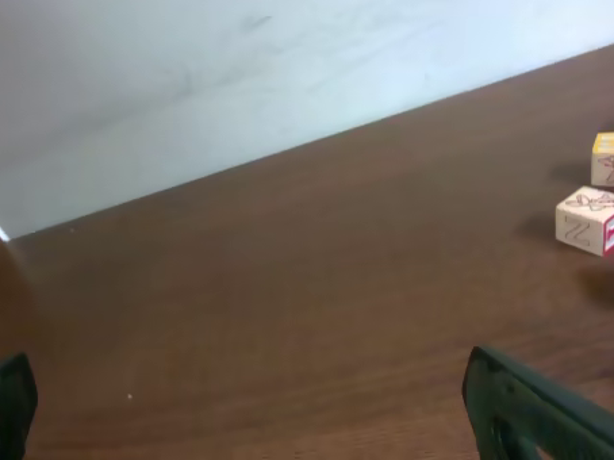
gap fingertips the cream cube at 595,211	11.5 in
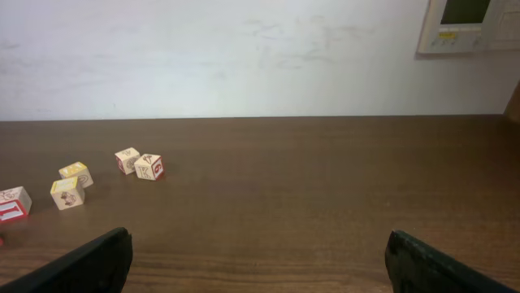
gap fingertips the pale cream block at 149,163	14.0 in
